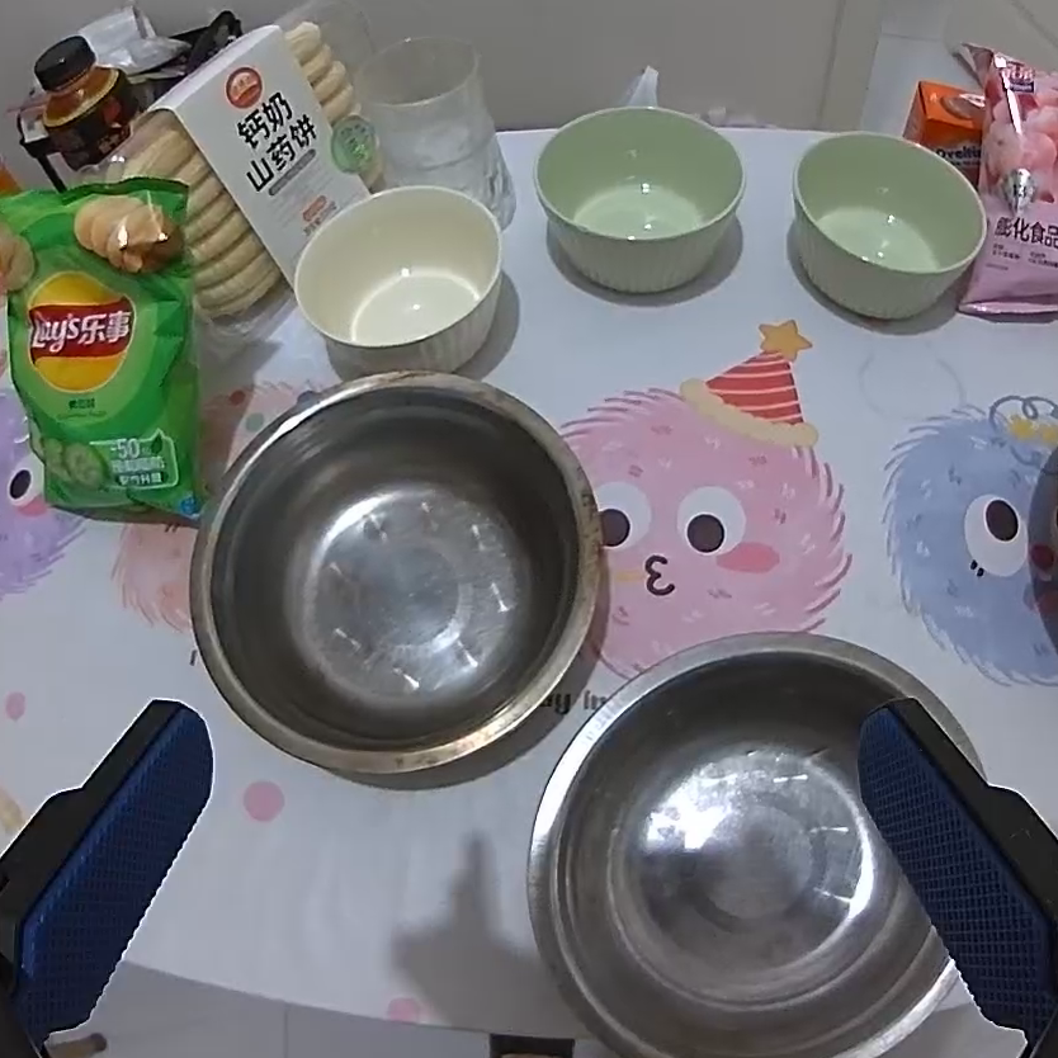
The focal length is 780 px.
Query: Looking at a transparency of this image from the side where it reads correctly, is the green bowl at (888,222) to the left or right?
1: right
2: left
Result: 1
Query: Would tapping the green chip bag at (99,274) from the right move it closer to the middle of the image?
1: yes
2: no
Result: 2
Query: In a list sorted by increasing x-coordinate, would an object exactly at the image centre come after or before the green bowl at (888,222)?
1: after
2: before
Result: 2
